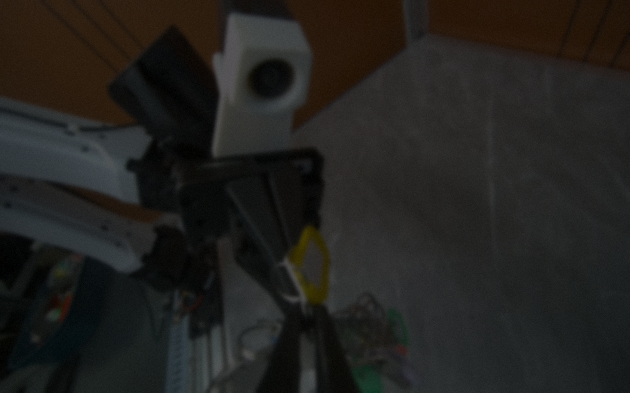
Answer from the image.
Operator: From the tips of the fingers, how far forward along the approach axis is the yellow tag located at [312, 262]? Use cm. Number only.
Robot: 2.1
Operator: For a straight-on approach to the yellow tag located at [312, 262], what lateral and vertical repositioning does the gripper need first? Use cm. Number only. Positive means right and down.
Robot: [0.4, -0.8]
